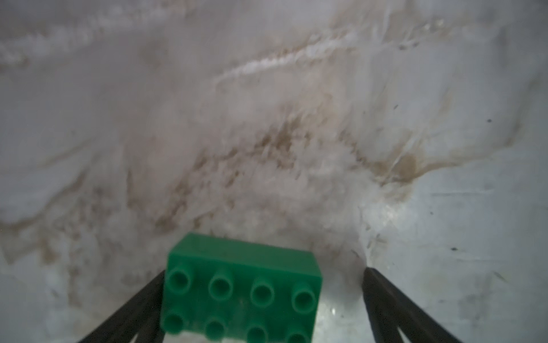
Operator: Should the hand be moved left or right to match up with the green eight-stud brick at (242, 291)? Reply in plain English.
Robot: In this image, the green eight-stud brick at (242, 291) sits on the gripper's left.
